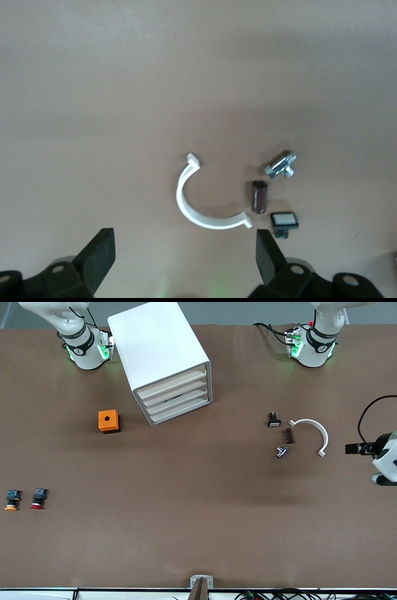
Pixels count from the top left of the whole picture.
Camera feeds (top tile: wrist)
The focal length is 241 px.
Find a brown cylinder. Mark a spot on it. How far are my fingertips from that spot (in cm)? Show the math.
Where the fingertips would meet: pixel (185, 242), depth ≈ 16.4 cm
Brown cylinder: pixel (260, 196), depth ≈ 45.1 cm
Ahead = object depth - fingertip depth = 45.1 - 16.4 = 28.7 cm
Right of the fingertips ≈ 12.2 cm
Down from the fingertips ≈ 2.2 cm
Total distance = √(ahead² + right² + down²) = √(28.7² + 12.2² + 2.2²) = 31.3 cm
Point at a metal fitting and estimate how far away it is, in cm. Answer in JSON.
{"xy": [281, 164], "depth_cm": 43.2}
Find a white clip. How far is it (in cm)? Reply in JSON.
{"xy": [191, 213], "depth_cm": 48.8}
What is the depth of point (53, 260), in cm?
57.8
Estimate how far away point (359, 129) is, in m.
0.414
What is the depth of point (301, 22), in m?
0.344
